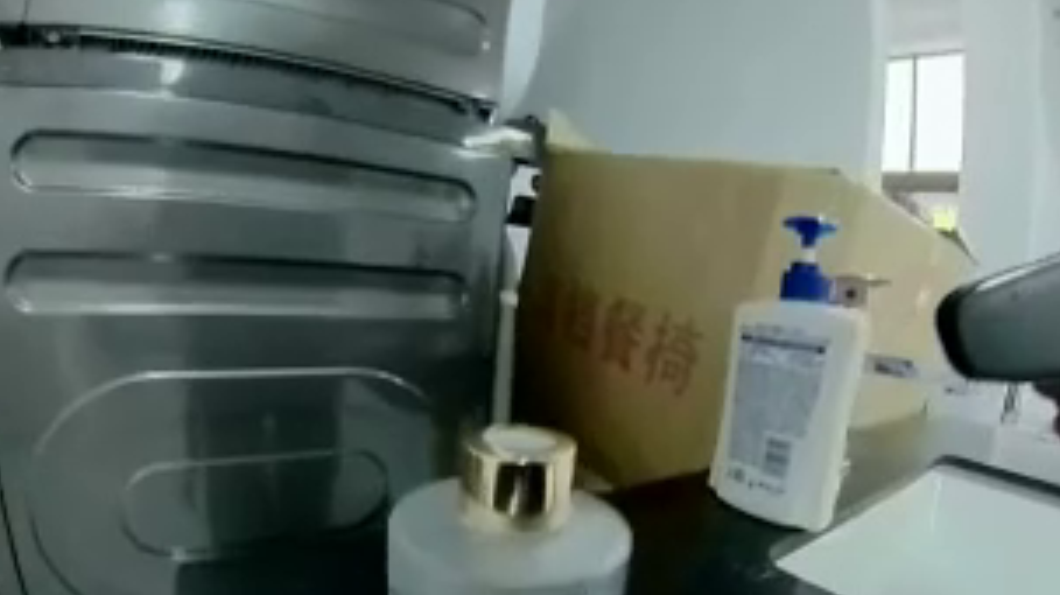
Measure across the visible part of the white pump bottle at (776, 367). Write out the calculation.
True span ≈ 8.5 cm
Endpoints: (727, 360), (859, 380)
Span in pixels = √((859 - 727)² + (380 - 360)²) = 134 px
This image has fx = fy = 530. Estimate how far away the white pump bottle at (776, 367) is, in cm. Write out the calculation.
Distance = focal length × true span / span in pixels = 530 × 8.5 / 134 = 33.6 cm
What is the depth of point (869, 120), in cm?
89.5
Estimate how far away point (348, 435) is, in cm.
49.5
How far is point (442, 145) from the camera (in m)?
0.486
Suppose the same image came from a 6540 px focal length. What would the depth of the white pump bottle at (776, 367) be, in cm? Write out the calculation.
Distance = focal length × true span / span in pixels = 6540 × 8.5 / 134 = 414.9 cm
